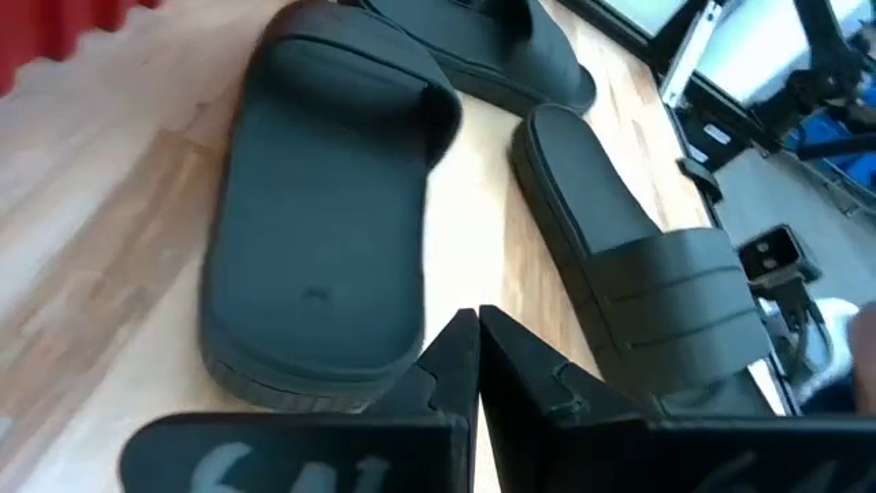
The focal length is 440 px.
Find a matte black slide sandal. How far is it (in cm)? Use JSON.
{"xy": [351, 110], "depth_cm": 21.6}
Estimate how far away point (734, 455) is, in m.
0.035
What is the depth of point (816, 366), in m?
0.337
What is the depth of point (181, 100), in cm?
20.9
